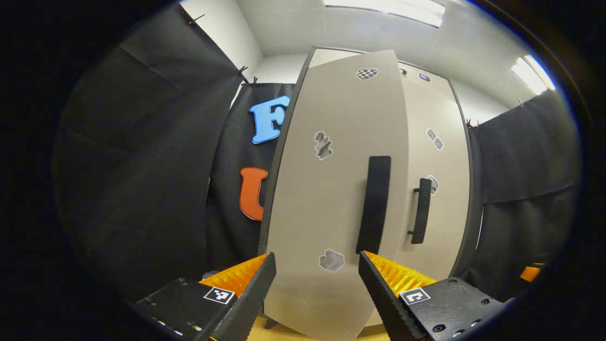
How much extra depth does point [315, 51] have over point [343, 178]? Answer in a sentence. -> The range offset of point [315, 51] beyond point [343, 178] is 18.3 cm.
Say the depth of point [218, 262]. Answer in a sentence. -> The z-distance from the camera to point [218, 262] is 81.7 cm.
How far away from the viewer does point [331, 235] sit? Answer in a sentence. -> The distance from the camera to point [331, 235] comes out to 26.4 cm.
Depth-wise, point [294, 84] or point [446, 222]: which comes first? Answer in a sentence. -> Of point [294, 84] and point [446, 222], the one in front from the camera's view is point [446, 222].
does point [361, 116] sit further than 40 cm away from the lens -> No
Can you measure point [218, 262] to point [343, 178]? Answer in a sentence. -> The distance from point [218, 262] to point [343, 178] is 100.6 cm.
